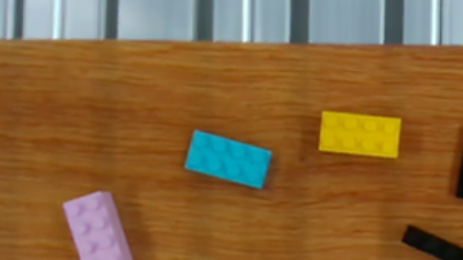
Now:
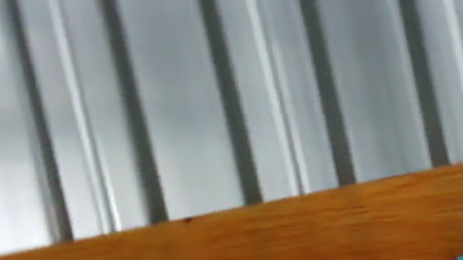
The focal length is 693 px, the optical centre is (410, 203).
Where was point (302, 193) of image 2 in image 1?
[61, 38]
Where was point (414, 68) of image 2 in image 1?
out of view
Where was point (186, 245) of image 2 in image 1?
out of view
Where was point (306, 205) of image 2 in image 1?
[61, 50]
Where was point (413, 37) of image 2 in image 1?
out of view
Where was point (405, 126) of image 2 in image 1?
out of view
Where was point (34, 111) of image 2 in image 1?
out of view
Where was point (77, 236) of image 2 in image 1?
out of view
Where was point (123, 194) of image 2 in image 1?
out of view
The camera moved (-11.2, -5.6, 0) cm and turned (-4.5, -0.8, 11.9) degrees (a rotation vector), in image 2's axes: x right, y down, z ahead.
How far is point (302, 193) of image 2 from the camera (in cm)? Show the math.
Match in image 1: (61, 38)
Lens distortion: small
Corrected for the turn = (61, 38) rotated by (4.5, 0.8, -11.9) degrees = (35, 57)
Shift in x = 35 - 302 = -267 px
Pixels from centre = 35 - 410 = -375 px
Depth = (focal length * move right - pixels from centre * move ahead) / shift = (693 * (-11.2) - (-375) * 0) / (-267) = (-7761.6 - 0) / (-267) = -7761.6 / (-267) = 29.1 cm
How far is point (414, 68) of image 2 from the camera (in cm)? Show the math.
Match in image 1: out of view, so can't triangulate
Depth by eye ≈ 28.9 cm
